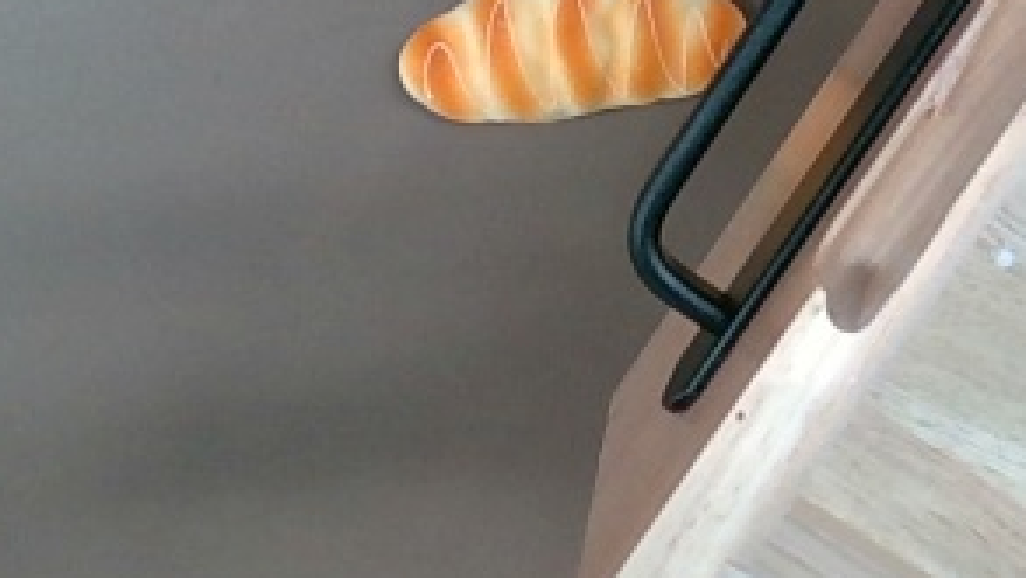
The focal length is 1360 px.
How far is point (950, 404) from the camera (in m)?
0.358
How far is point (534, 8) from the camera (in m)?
0.513
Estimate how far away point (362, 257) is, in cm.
55.8
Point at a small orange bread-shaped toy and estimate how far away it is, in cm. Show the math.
Location: (583, 33)
Opposite edges: (402, 66), (732, 5)
Size in the image = √((732 - 402)² + (66 - 5)²) = 336 px
True size ≈ 12.9 cm
Depth = focal length × true size / size in the image = 1360 × 12.9 / 336 = 52.2 cm
